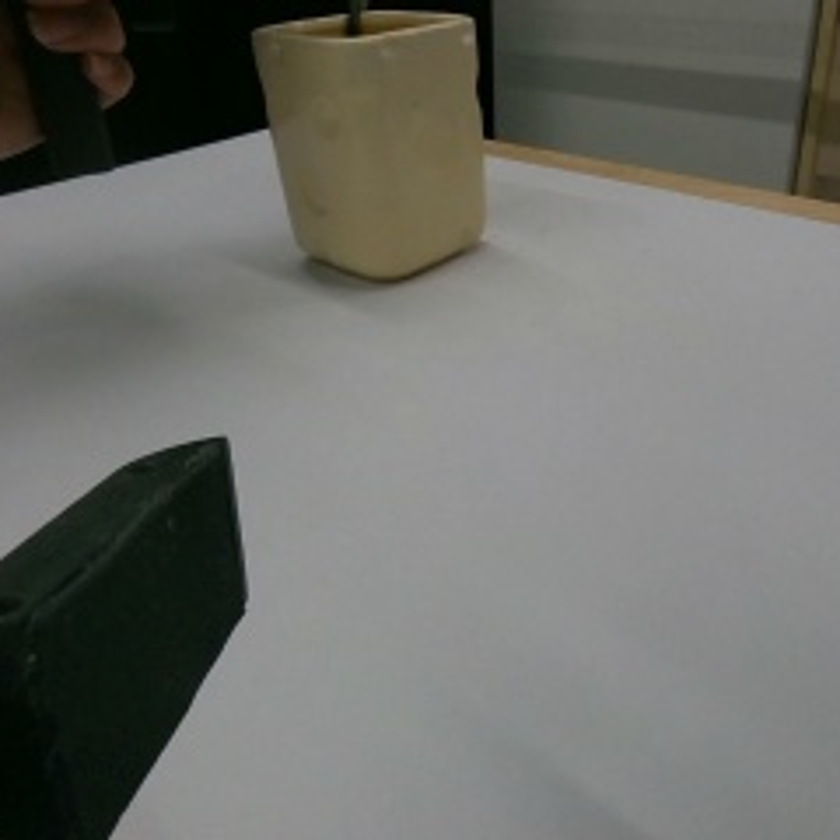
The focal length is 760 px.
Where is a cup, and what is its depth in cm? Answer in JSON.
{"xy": [369, 96], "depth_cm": 31.6}
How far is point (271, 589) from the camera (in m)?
0.20
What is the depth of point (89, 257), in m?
0.42
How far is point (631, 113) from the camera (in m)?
1.62
